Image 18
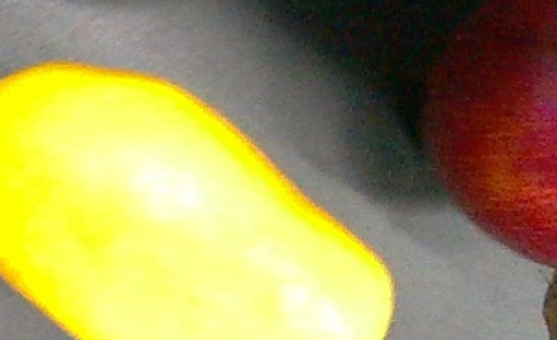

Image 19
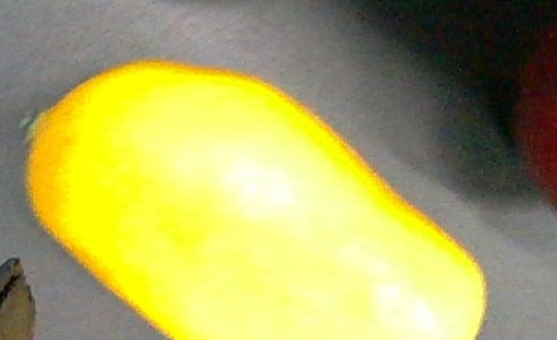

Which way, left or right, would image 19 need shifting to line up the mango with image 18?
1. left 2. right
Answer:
1
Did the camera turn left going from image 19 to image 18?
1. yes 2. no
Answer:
2
